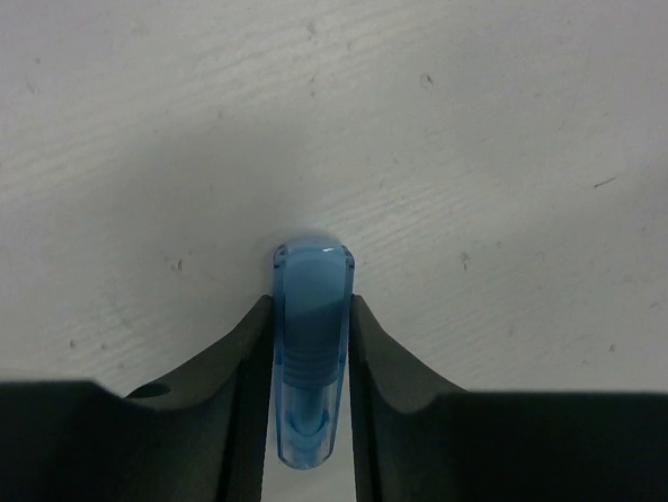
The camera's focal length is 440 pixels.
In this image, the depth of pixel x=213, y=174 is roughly 13.7 centimetres.
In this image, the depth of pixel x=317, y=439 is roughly 15.3 centimetres.
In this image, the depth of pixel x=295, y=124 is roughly 13.9 centimetres.
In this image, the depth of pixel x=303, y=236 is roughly 14.8 centimetres.
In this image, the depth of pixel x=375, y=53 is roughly 13.9 centimetres.
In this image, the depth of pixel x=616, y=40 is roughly 15.5 centimetres.
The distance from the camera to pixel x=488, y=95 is 15.0 centimetres.
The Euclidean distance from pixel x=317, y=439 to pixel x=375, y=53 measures 13.0 centimetres.
